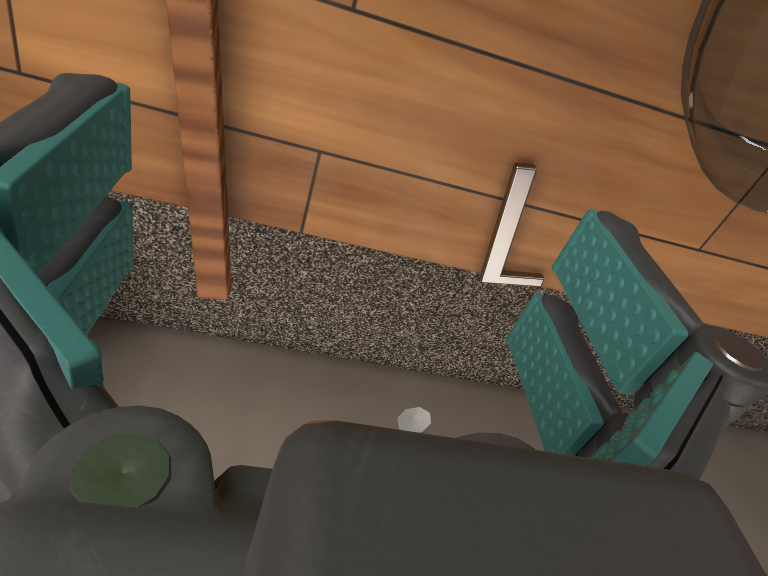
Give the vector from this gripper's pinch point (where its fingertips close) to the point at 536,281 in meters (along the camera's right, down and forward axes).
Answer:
(0.134, 0.009, 0.280)

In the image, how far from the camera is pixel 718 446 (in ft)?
5.684

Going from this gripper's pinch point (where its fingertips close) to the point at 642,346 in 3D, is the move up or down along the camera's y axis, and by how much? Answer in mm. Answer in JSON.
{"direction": "down", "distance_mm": 26}

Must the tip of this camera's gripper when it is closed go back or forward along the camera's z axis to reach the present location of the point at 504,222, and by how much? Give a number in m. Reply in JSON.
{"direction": "forward", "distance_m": 0.242}

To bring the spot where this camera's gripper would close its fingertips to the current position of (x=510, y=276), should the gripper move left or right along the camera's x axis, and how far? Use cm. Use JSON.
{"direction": "right", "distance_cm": 11.1}

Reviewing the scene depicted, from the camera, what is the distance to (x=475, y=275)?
52.94 inches

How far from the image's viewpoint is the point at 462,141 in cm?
34.3

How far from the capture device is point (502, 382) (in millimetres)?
1635

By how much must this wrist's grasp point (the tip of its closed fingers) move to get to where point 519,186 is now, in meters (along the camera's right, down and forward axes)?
(0.104, -0.058, 0.223)

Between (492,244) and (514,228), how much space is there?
2.1 centimetres

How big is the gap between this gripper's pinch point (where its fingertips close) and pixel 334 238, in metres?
0.258

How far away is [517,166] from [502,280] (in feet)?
0.332

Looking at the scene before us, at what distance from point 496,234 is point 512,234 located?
0.040ft

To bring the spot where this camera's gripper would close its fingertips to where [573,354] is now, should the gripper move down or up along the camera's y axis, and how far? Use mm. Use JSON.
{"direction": "down", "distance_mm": 31}

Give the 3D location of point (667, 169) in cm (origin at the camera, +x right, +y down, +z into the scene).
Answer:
(20.5, -8.6, 36.3)

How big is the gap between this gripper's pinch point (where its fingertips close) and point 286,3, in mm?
217

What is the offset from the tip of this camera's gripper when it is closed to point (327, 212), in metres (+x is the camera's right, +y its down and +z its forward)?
(-0.034, -0.042, 0.240)

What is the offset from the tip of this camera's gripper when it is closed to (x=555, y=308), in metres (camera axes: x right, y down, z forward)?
(0.057, 0.020, 0.009)

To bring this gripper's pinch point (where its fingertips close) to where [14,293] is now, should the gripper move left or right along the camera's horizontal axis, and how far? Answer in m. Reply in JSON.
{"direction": "left", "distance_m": 0.036}

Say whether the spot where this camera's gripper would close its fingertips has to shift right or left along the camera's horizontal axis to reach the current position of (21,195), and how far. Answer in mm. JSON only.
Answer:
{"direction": "left", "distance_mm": 47}
